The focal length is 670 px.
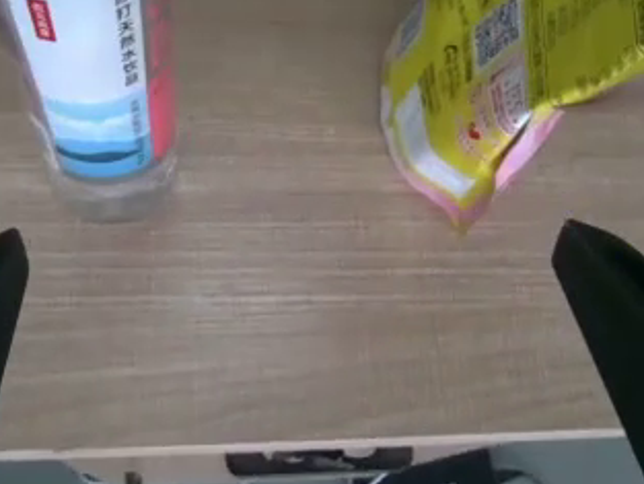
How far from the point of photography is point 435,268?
337mm

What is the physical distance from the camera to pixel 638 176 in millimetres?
384

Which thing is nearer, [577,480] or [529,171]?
[529,171]

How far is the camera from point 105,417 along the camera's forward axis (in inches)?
10.80

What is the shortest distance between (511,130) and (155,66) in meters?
0.13

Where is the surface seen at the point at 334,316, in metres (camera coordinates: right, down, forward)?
(0.005, 0.035, 0.316)

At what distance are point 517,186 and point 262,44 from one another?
0.507ft

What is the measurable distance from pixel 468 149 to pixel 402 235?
6.5 cm

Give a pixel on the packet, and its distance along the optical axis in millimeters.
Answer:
[546, 38], 249 millimeters

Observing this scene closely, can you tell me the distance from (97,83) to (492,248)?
0.22 meters

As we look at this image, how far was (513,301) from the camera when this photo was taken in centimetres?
34.0

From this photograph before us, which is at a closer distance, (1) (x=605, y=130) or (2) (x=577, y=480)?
(1) (x=605, y=130)

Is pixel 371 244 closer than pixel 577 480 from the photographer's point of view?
Yes

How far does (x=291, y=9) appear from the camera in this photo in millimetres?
377

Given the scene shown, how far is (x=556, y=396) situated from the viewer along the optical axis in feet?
1.07

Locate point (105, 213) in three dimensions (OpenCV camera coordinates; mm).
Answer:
(-98, -14, 293)

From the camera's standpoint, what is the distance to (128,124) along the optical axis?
230mm

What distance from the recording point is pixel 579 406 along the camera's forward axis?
32.5 centimetres
